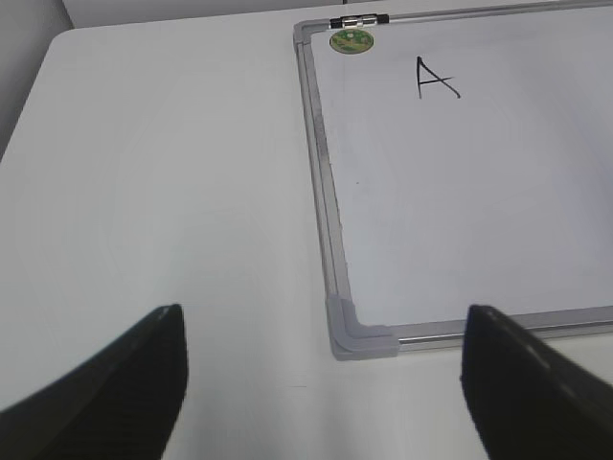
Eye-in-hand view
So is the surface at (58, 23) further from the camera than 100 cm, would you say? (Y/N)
N
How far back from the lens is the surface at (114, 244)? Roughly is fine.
around 42 cm
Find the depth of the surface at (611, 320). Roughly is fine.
around 35 cm
